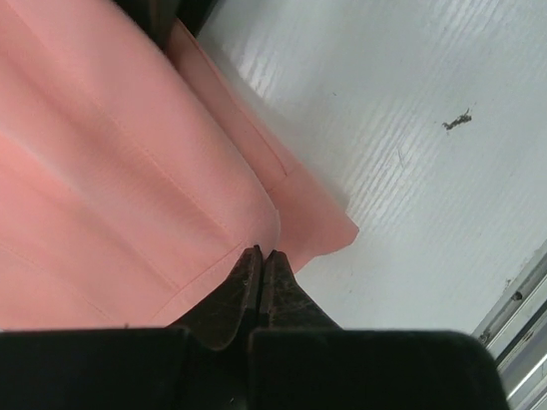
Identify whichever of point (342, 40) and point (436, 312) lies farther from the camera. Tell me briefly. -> Point (436, 312) is deeper.
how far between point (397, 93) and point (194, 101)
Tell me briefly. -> Approximately 3.4 in.
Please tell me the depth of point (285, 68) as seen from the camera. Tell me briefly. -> 6.7 in, roughly.
